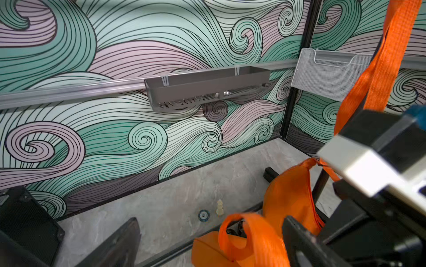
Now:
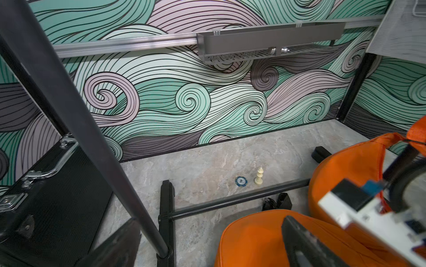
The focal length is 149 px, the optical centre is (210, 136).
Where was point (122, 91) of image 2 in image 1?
[62, 139]
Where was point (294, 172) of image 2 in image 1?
[251, 195]
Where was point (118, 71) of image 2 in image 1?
[54, 119]
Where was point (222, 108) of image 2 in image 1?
[179, 141]
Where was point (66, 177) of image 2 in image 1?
out of view
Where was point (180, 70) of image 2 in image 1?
[131, 111]
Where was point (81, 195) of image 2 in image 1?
out of view
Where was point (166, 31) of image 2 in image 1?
[111, 77]
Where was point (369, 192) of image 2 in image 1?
moved
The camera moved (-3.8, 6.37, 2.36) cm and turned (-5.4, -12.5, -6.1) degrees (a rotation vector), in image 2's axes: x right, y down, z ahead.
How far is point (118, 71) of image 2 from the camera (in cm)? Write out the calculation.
Same point in image 1: (54, 119)
Lens distortion: small, but non-square pixels can throw off triangulation
Depth ≈ 48.1 cm
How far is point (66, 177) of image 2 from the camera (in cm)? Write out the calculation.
Same point in image 1: out of view, so can't triangulate
Depth ≈ 31.6 cm
